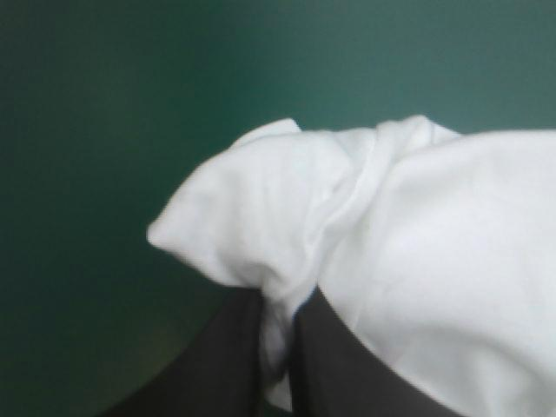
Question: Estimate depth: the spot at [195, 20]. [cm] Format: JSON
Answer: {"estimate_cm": 17.9}

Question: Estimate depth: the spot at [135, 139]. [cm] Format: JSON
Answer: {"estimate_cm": 17.6}

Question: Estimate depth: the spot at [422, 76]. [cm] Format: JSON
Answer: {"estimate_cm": 16.1}

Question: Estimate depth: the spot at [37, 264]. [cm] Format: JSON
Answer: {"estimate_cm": 17.6}

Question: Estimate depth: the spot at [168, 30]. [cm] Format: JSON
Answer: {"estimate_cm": 18.1}

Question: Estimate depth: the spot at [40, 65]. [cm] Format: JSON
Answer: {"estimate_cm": 19.1}

